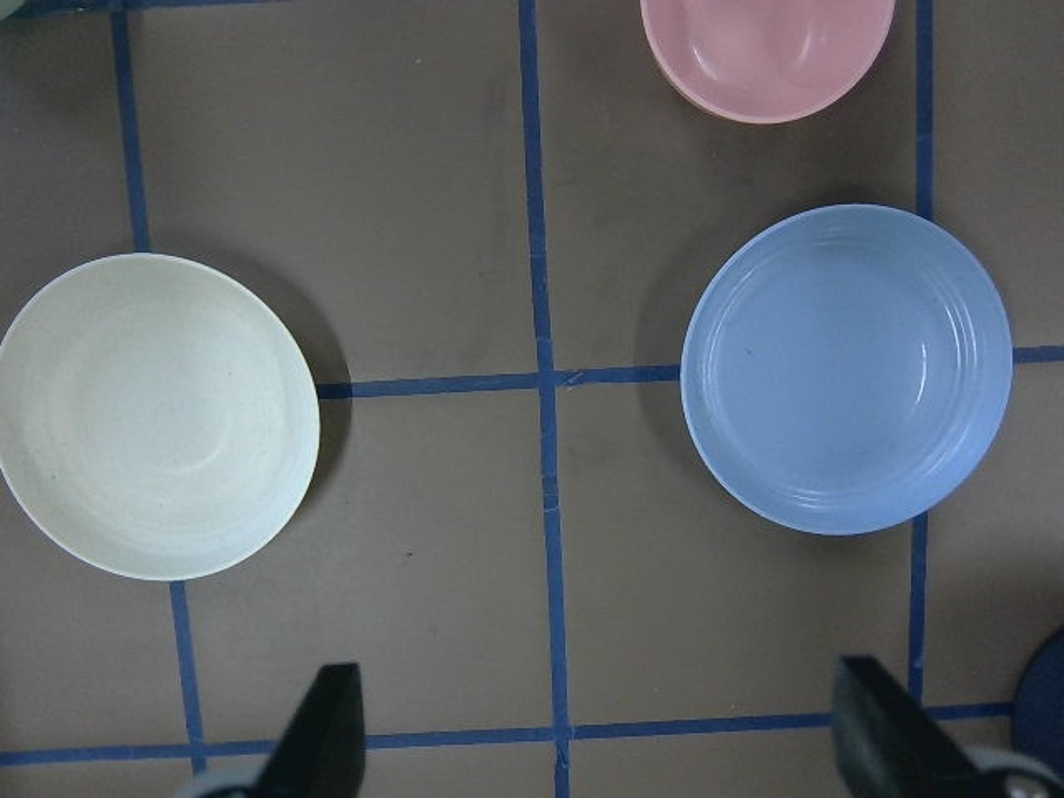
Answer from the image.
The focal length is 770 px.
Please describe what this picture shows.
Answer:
The picture shows a white dish, a light blue plate and part of a pink bowl on a brownish-grey surface with a grid of blue tape, with dark gripper fingers visible at the lower edge.
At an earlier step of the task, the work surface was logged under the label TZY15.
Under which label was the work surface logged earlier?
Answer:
TZY15
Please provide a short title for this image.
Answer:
Dishes on a Taped Grid Surface
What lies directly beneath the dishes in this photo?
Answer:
The dishes rest on a brownish-grey surface marked with lines of blue tape.
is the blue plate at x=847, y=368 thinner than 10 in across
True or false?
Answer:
True
